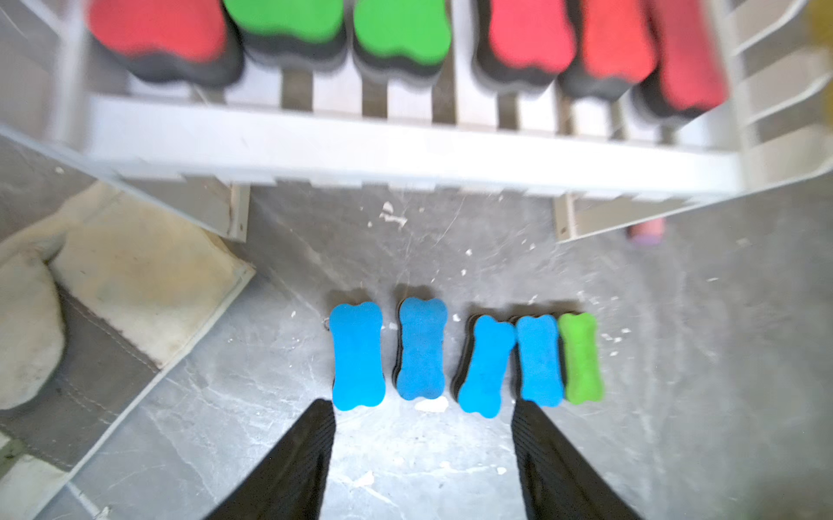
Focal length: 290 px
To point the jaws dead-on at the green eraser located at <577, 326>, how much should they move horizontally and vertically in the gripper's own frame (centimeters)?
Right: 13.9 centimeters / down: 8.0 centimeters.

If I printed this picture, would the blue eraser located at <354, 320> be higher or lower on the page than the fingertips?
Higher.

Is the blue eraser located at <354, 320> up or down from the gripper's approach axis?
Down.

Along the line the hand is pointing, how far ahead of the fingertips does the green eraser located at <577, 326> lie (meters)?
0.137 meters.

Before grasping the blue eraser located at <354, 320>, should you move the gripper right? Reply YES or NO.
NO.

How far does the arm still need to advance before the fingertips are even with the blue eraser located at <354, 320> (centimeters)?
11.1 centimeters.

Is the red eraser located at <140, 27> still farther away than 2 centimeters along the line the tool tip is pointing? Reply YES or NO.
YES.

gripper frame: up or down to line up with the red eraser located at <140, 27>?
Up.

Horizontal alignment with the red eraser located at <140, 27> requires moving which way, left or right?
Left.

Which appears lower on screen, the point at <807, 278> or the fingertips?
The fingertips.

